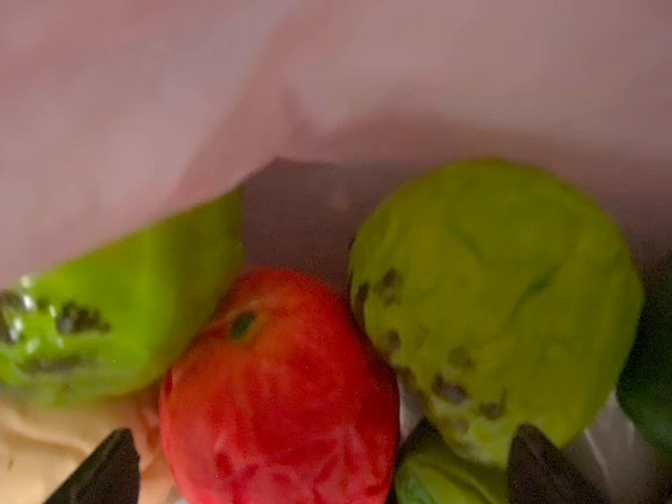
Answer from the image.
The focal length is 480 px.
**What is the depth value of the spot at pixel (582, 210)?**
4.9 in.

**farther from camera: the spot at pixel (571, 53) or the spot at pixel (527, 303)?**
The spot at pixel (571, 53).

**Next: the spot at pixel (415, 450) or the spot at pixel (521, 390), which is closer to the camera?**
The spot at pixel (521, 390).

